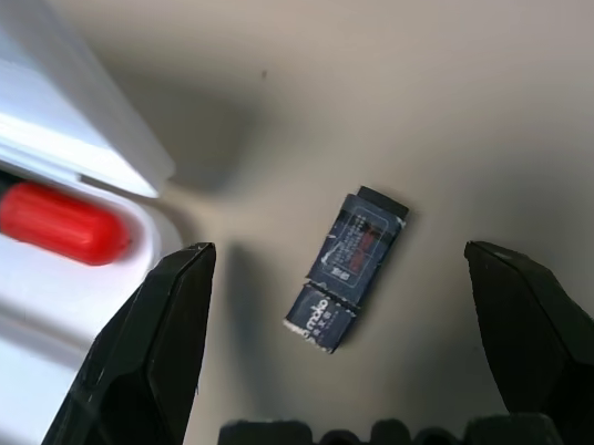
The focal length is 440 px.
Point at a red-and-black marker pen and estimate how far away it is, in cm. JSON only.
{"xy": [29, 211], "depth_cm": 12.3}
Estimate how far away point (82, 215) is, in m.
0.124
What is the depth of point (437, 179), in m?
0.126
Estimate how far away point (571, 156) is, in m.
0.121
